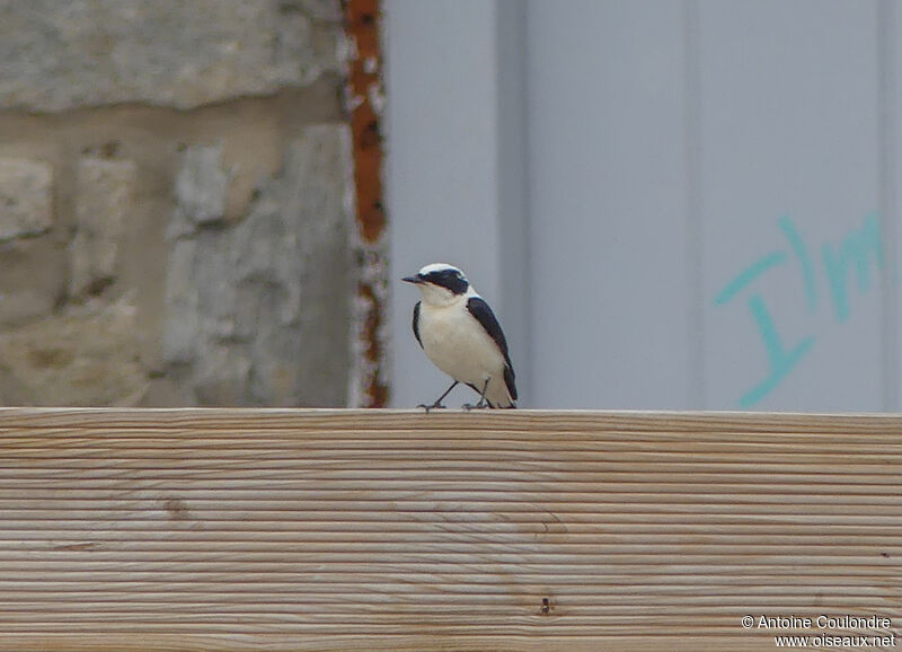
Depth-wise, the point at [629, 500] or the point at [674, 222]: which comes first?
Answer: the point at [629, 500]
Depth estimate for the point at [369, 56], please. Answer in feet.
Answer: 4.7 feet
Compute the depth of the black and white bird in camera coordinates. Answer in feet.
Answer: 5.0 feet
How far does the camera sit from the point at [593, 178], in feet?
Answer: 4.9 feet
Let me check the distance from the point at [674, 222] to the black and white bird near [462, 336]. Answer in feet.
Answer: 0.6 feet
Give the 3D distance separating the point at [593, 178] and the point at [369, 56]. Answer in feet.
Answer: 0.7 feet
